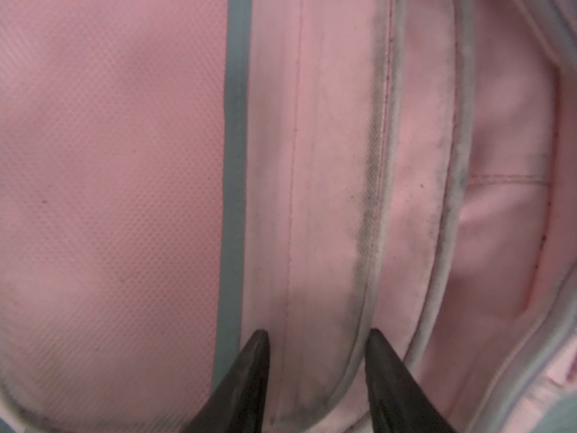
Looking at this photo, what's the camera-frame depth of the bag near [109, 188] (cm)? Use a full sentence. In this image, the depth of the bag near [109, 188] is roughly 9 cm.
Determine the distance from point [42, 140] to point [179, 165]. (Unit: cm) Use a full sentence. A string stretched from point [42, 140] to point [179, 165] would measure 4 cm.
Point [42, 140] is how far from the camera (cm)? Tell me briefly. The depth of point [42, 140] is 9 cm.
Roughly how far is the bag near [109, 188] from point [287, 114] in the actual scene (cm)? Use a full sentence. distance from the bag near [109, 188] to point [287, 114] is roughly 7 cm
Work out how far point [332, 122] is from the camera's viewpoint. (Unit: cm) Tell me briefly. The camera sees point [332, 122] at a depth of 9 cm.
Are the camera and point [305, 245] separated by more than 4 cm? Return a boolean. True
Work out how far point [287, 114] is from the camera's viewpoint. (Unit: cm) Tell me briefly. Point [287, 114] is at a depth of 9 cm.
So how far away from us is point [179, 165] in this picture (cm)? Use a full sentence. Relative to the camera, point [179, 165] sits at a depth of 9 cm.
